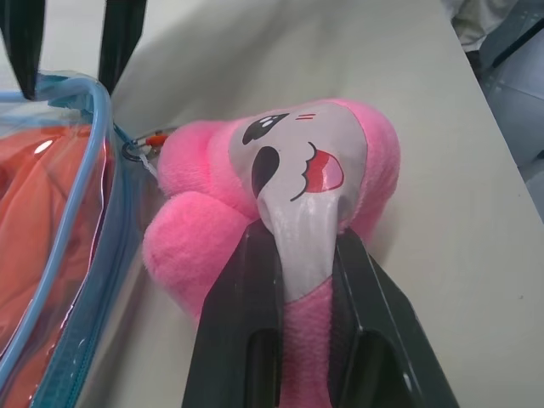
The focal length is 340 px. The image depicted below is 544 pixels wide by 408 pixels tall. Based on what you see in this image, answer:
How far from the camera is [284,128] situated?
0.094 metres

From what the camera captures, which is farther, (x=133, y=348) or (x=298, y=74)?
(x=298, y=74)

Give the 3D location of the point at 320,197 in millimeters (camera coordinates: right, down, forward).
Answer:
(10, -2, 72)

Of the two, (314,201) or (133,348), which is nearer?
(314,201)

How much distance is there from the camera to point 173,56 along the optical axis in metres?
0.237

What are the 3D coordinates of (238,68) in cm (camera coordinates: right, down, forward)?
(-2.3, -9.2, 22.4)

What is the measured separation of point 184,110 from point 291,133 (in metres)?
0.134

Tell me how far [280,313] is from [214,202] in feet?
0.169

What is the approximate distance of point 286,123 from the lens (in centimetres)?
9.6

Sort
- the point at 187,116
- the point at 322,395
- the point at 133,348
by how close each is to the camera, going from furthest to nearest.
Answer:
the point at 187,116 > the point at 133,348 > the point at 322,395

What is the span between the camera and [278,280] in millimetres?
61

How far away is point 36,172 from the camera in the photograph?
146 mm

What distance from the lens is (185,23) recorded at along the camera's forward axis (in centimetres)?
25.9

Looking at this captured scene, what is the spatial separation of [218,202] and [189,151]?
1.18 inches

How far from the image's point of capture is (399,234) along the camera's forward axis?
147 millimetres

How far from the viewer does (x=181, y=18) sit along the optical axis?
0.263 metres

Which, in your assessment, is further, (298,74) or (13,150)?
(298,74)

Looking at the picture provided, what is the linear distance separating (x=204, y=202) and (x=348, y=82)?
0.497 feet

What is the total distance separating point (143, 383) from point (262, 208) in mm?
93

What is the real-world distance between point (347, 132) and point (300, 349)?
53 mm

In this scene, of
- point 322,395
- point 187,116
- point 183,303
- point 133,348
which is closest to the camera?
point 322,395

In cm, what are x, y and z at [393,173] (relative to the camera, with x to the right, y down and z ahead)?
(3.4, -0.9, 9.5)

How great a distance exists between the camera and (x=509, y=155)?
0.170m
